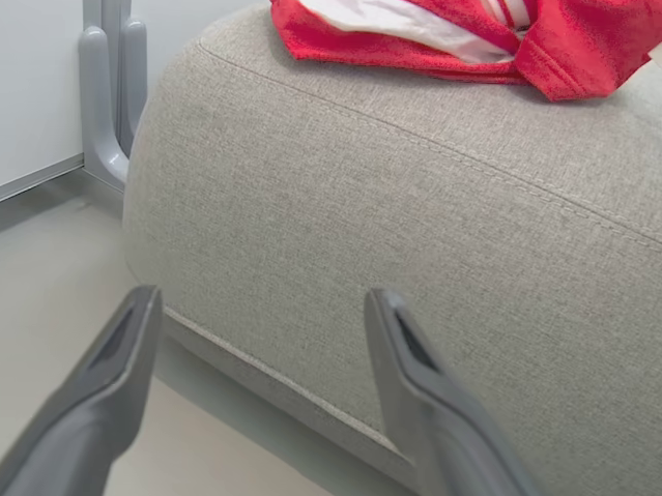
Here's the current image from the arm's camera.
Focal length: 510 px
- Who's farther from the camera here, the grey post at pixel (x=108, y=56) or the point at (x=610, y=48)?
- The grey post at pixel (x=108, y=56)
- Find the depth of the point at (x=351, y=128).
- About 321 mm
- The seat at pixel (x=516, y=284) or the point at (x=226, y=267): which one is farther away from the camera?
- The point at (x=226, y=267)
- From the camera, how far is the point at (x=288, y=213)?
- About 333 mm
